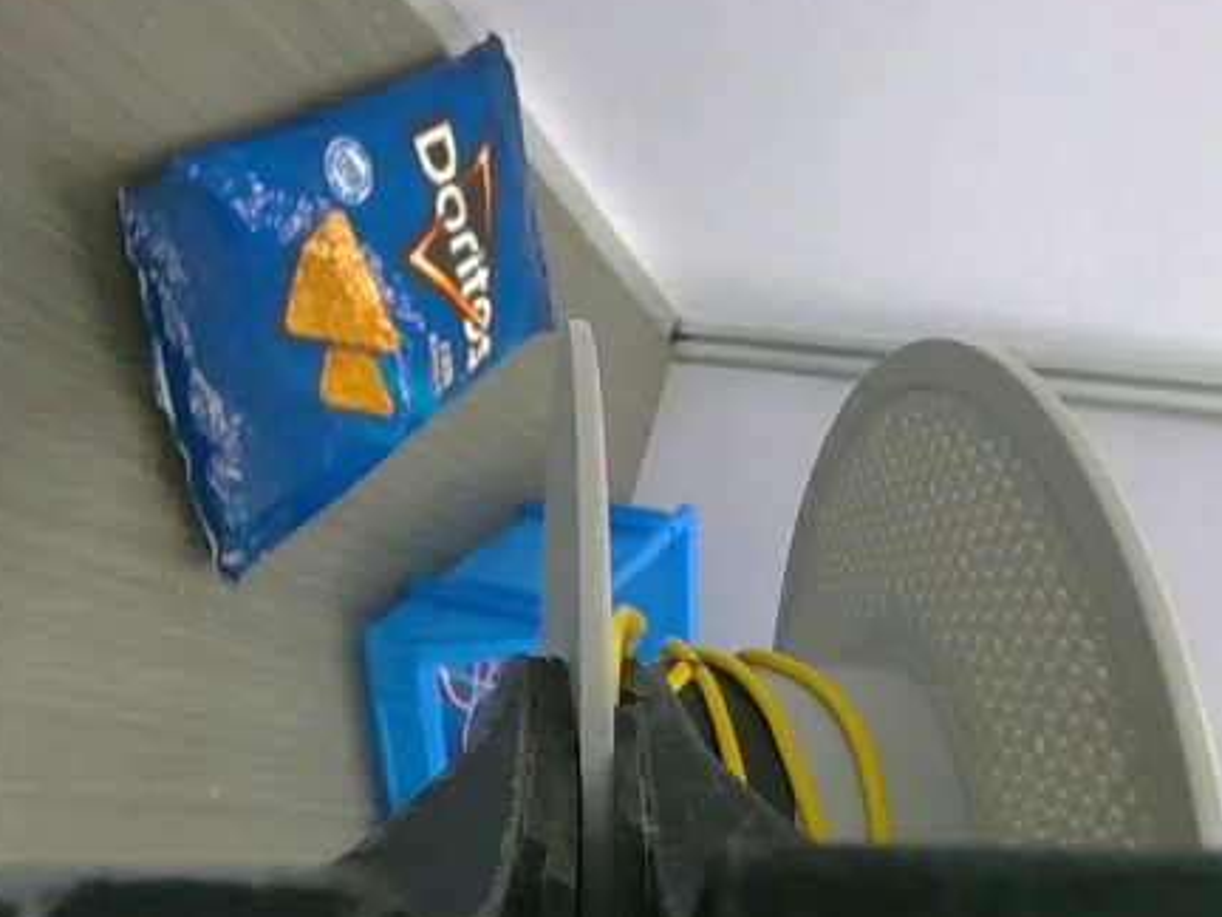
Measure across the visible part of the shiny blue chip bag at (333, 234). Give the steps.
Real span ≈ 16.4 cm
Endpoints: (291, 123), (410, 435)
Span in the image = √((410 - 291)² + (435 - 123)²) = 334 px
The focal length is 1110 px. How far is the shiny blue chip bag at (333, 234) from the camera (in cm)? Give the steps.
Depth = focal length × real span / span in the image = 1110 × 16.4 / 334 = 54.5 cm
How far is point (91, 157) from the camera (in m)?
0.43
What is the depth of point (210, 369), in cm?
45.9
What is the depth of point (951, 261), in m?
0.77
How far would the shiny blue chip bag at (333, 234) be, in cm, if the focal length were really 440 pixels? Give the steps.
Depth = focal length × real span / span in the image = 440 × 16.4 / 334 = 21.6 cm
